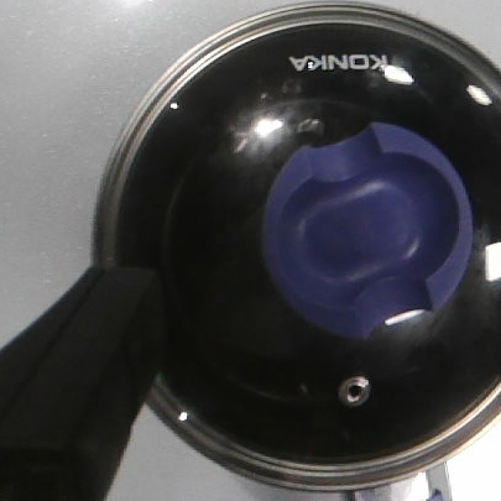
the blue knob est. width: 61 mm
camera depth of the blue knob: 177 mm
